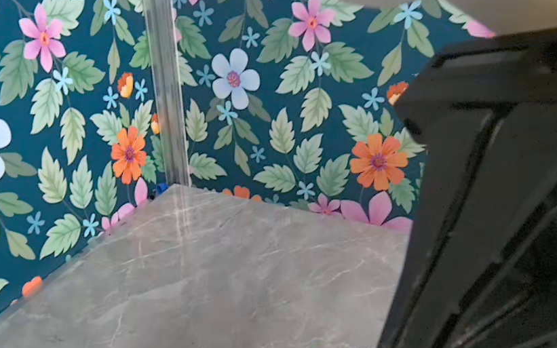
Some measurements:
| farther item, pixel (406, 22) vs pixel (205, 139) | pixel (205, 139) |
